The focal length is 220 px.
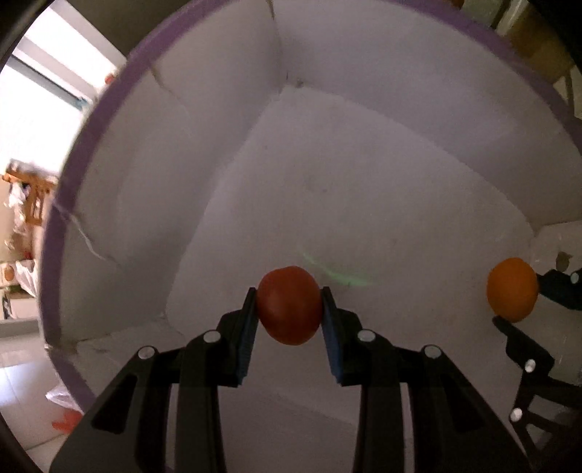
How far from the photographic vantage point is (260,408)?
130 mm

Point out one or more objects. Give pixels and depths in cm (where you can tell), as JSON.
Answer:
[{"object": "box", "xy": [364, 91], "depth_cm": 14.3}, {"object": "tomato", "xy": [289, 315], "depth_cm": 9.7}, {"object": "orange scrap", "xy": [64, 424]}]

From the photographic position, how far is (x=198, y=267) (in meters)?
0.168

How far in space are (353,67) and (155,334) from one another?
0.251 m

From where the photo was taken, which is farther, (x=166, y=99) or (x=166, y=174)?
(x=166, y=174)

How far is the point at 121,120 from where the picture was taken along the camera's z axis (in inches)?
2.95

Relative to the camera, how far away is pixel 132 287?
0.413ft

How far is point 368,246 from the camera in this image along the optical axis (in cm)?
15.2

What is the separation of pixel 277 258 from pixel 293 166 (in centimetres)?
6.9

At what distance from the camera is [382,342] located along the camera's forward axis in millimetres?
69

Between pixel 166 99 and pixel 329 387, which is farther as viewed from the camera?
pixel 329 387

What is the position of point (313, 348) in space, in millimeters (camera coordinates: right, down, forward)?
(17, 80, 152)

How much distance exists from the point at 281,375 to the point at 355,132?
20.1cm

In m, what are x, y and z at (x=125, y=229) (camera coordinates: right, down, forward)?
(-0.098, -0.006, 0.108)

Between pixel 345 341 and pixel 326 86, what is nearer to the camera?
pixel 345 341

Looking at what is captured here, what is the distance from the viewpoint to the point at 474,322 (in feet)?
0.435

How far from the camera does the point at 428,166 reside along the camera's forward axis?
5.87 inches

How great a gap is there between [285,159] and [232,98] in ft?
0.204
